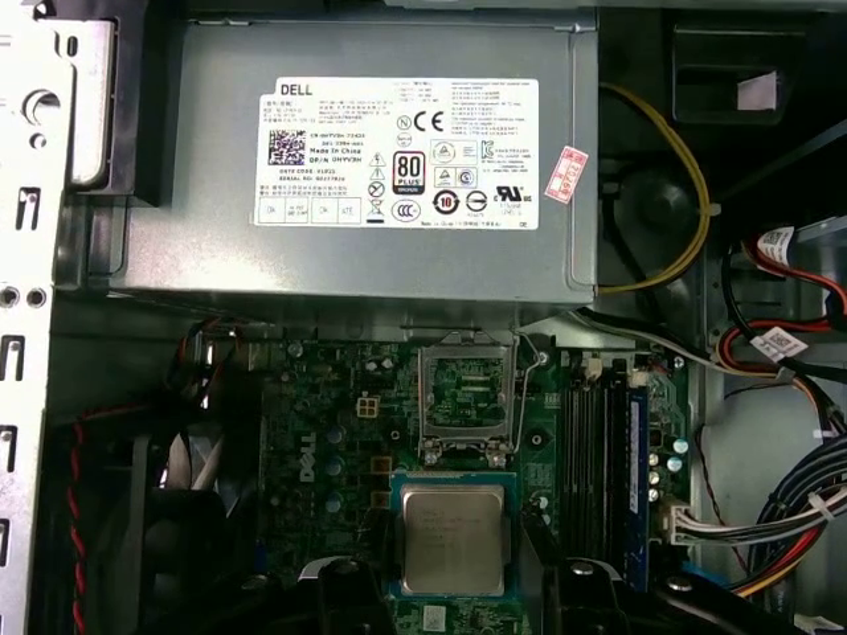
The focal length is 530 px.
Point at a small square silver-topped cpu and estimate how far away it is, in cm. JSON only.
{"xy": [451, 521], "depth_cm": 15.3}
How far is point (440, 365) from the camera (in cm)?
28.1
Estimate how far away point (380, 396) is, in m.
0.280
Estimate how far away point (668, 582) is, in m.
0.105
